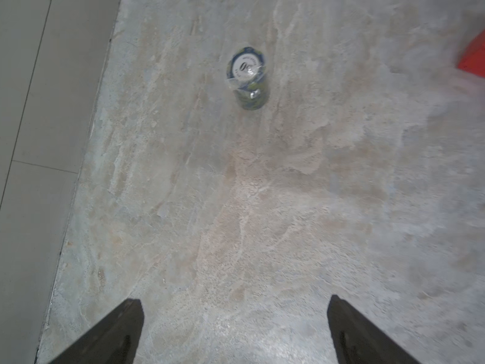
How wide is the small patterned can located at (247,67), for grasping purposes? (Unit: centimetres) 3.7
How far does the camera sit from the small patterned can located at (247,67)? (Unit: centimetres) 19.4
